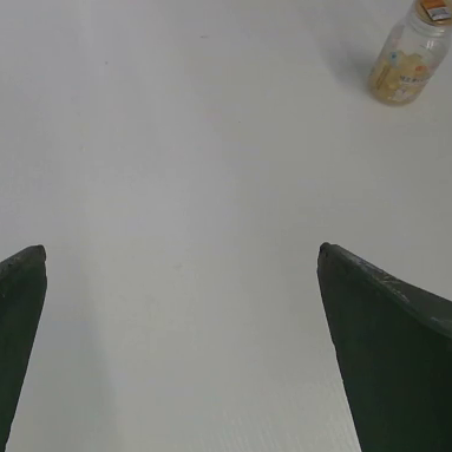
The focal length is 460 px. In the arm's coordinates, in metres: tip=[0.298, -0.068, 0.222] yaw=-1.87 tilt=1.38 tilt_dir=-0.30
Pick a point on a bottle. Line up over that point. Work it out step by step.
Bottle: pixel (418, 41)
Spot straight below the gripper: (192, 366)
Offset right in the picture: about 0.194 m
Offset up in the picture: about 0.244 m
Picture right, in the arm's axes = (cos(yaw), sin(yaw)) = (cos(-1.87), sin(-1.87)) = (-0.295, -0.956)
Picture up, in the arm's axes = (-sin(yaw), cos(yaw)) = (0.956, -0.295)
Move = offset right * picture right + offset up * picture up = 0.194 * (-0.295, -0.956) + 0.244 * (0.956, -0.295) = (0.176, -0.257) m
New position = tip + move = (0.298, -0.068) + (0.176, -0.257) = (0.474, -0.325) m
Distance to move = sqrt(0.176^2 + (-0.257)^2) = 0.311 m
Already lined up (within 0.02 m)? 0.311 >= 0.02, so no
